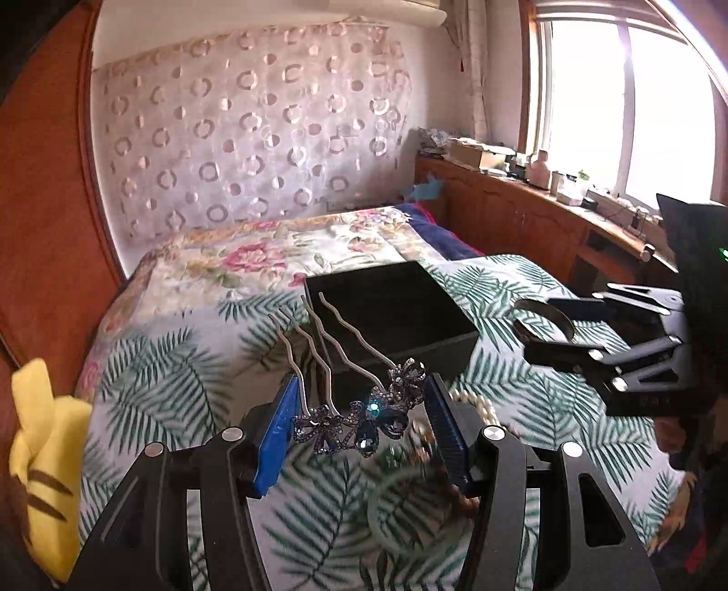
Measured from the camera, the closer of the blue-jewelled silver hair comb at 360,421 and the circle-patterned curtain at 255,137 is the blue-jewelled silver hair comb.
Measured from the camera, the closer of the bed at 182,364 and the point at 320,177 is the bed at 182,364.
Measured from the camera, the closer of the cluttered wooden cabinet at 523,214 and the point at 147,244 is the cluttered wooden cabinet at 523,214.
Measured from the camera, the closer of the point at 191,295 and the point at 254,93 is the point at 191,295.
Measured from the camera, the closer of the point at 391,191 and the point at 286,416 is the point at 286,416.
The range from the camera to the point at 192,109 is 1.23 m.
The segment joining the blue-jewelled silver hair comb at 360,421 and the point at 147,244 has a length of 2.28 m.
